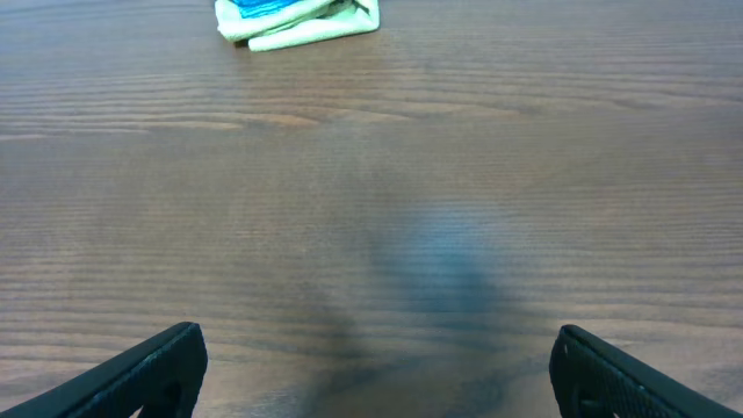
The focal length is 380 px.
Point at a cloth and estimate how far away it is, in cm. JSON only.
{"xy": [280, 23], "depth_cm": 35.0}
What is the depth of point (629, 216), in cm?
24.3
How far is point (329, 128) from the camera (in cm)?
30.0
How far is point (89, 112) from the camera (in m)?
0.320
